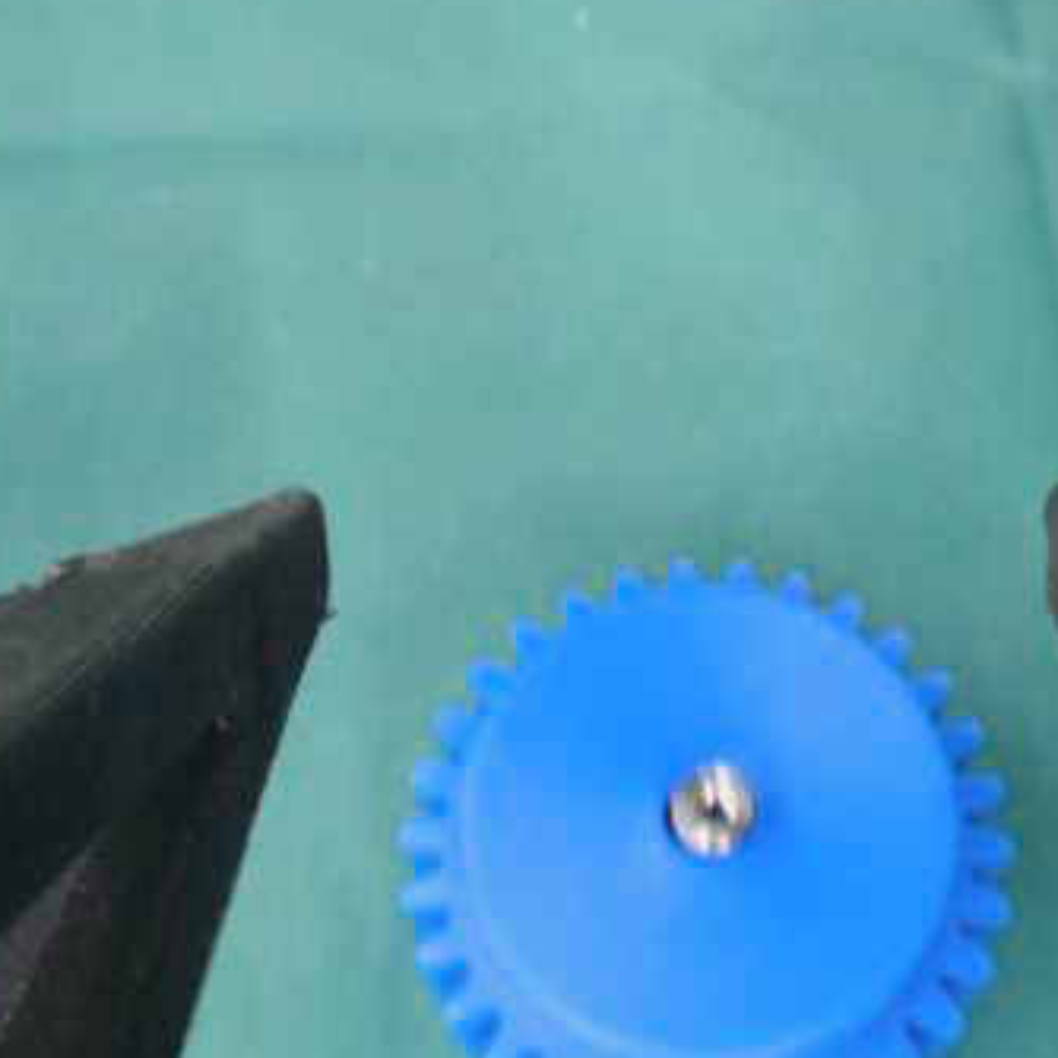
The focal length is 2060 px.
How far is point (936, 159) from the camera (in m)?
0.389
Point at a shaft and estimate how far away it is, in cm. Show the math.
Location: (707, 812)
Endpoints: (679, 844), (742, 781)
Apparent span = sqrt((742 - 679)^2 + (844 - 781)^2) = 89 px
True span: about 1.3 cm
Depth = focal length * true span / apparent span = 2060 * 1.3 / 89 = 30.1 cm
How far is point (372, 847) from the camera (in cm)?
33.1
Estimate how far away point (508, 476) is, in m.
0.358
